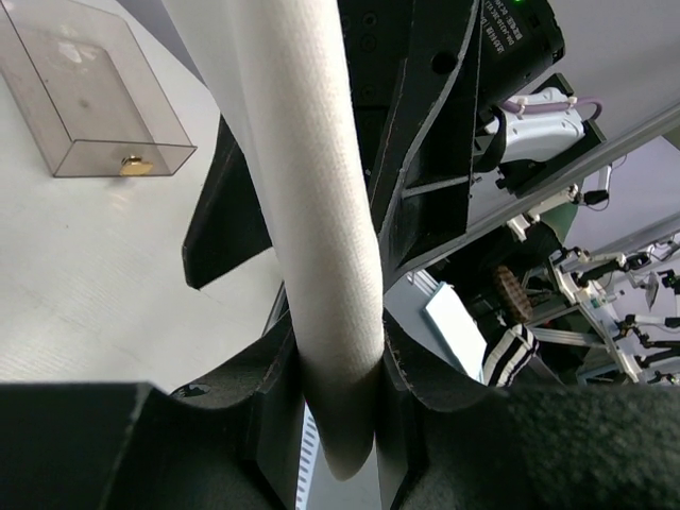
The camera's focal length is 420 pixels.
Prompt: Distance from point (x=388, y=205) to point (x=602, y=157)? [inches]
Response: 32.8 in

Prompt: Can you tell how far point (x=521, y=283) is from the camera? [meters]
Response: 2.681 m

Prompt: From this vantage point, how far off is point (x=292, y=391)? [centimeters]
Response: 9.7 cm

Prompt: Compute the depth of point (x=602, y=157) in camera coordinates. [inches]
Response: 30.5 in

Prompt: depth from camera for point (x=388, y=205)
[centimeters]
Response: 11.5 cm

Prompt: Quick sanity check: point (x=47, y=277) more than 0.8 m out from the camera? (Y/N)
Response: N

